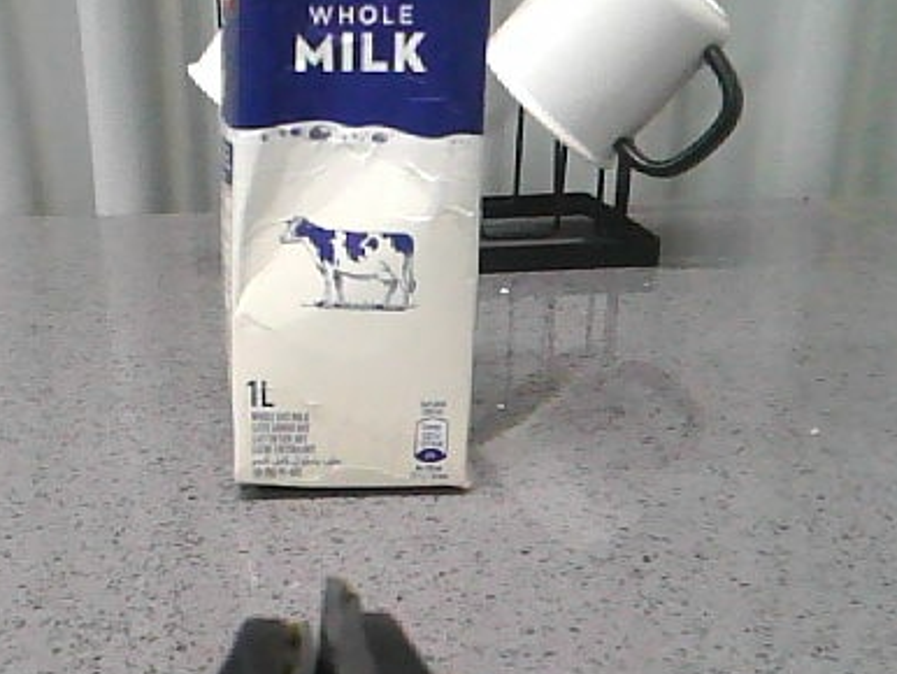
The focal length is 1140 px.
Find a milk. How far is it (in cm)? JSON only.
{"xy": [359, 19], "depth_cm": 30.3}
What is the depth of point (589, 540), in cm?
32.6
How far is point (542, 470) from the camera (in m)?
0.370
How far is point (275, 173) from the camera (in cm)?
31.7
